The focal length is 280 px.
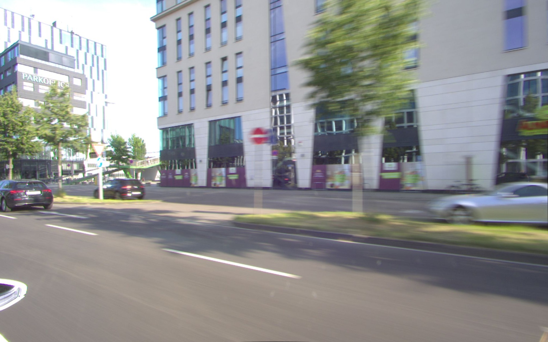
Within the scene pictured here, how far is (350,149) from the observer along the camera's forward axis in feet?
70.7

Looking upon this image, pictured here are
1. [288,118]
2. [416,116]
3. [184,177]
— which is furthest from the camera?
[184,177]

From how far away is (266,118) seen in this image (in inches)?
1007

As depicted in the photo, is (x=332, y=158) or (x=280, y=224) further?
(x=332, y=158)

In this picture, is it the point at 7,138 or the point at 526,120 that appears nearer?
the point at 526,120

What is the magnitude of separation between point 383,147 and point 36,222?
19.6 meters

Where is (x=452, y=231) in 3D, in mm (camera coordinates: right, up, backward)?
(4469, -1342, -7038)

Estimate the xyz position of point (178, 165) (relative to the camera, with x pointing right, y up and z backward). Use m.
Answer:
(-11.04, 1.19, -32.24)

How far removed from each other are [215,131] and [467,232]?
2555cm

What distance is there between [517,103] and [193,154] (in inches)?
1077

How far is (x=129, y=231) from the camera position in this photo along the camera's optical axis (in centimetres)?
789

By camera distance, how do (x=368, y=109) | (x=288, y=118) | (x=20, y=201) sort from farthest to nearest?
(x=288, y=118) → (x=20, y=201) → (x=368, y=109)

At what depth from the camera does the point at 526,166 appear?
16.8m

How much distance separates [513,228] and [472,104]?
12106mm

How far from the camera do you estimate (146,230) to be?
8.12 m

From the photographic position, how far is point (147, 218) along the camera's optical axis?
418 inches

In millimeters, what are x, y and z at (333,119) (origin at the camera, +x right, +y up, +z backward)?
(1851, 1714, -8747)

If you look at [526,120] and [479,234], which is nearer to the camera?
[479,234]

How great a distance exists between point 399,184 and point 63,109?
77.9 feet

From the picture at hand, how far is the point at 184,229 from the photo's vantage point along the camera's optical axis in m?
8.36

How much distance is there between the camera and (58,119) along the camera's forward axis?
18650 mm

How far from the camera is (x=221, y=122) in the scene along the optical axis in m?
28.8

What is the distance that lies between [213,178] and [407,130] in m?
18.8
